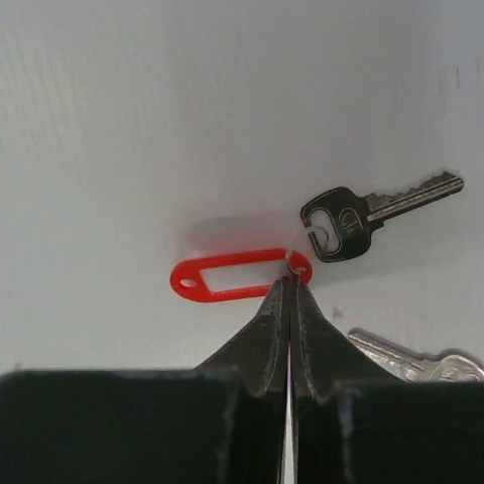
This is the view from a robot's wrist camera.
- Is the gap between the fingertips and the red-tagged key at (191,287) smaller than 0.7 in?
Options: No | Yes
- No
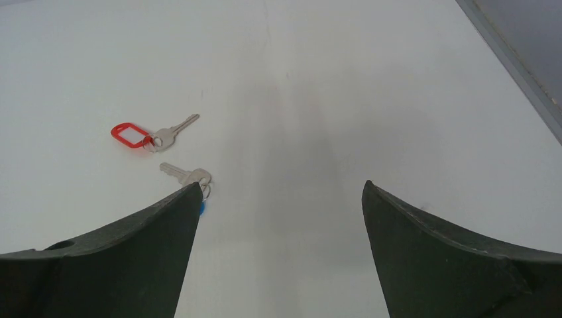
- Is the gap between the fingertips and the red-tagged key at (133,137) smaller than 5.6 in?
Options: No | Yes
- No
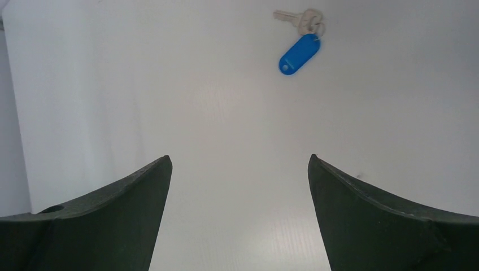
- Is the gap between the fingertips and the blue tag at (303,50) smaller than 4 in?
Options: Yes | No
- No
